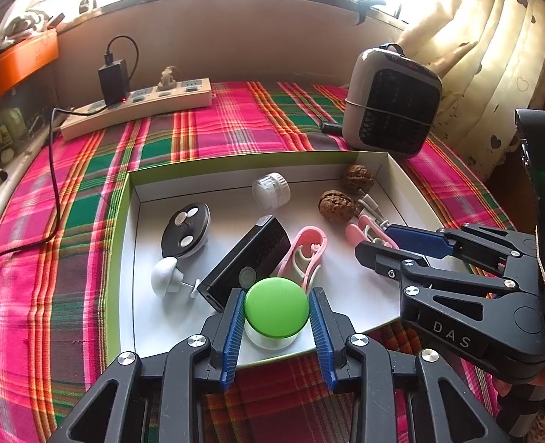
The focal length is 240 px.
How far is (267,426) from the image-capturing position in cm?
9.5

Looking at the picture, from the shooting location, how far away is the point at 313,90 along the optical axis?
0.411 m

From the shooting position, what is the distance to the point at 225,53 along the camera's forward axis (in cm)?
39.6

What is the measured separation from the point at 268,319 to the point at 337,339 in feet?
0.112

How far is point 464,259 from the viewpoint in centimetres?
12.5

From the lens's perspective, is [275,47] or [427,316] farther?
[275,47]

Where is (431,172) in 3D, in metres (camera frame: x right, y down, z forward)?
(0.226, -0.073, 0.280)

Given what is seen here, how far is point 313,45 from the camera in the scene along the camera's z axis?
40.7 cm

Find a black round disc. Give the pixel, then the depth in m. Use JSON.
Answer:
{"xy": [185, 230], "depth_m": 0.148}

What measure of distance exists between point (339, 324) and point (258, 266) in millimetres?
63

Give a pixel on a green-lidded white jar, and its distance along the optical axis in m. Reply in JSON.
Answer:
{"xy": [276, 307], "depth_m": 0.102}

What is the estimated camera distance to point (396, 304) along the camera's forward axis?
14.9cm

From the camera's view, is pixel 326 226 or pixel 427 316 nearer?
pixel 427 316

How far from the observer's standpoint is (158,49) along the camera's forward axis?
1.144ft

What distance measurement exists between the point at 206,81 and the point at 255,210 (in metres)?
0.275

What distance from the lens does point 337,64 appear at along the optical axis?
44.5cm

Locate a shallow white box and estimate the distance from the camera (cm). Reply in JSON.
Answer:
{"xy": [132, 276], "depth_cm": 14.0}

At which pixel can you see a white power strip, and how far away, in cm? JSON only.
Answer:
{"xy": [137, 104], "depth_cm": 27.0}

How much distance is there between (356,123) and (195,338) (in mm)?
255

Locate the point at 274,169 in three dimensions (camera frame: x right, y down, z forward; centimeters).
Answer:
(0.1, -4.4, 19.6)

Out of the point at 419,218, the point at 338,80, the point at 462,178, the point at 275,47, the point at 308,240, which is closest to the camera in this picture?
the point at 308,240
